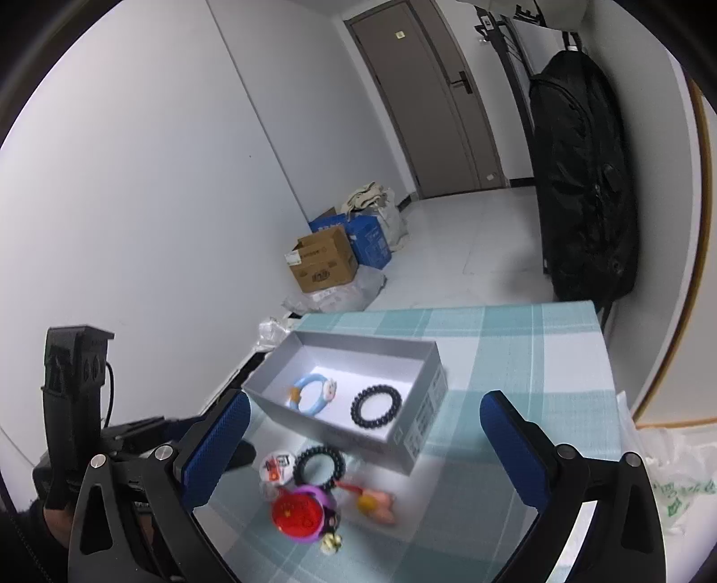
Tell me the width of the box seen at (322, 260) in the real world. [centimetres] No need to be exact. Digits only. 29
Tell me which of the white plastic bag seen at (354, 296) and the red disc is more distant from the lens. white plastic bag
